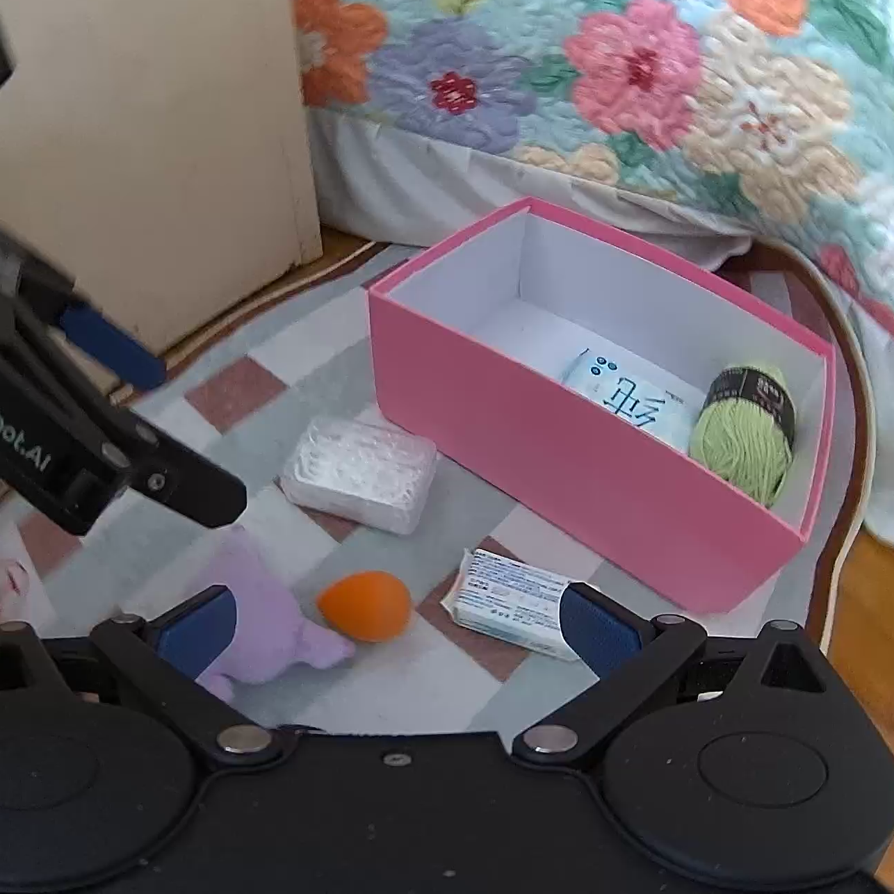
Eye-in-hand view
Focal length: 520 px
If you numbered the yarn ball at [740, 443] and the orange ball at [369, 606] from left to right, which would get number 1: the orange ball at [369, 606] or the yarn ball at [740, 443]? the orange ball
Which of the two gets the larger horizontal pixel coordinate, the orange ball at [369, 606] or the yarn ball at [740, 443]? the yarn ball
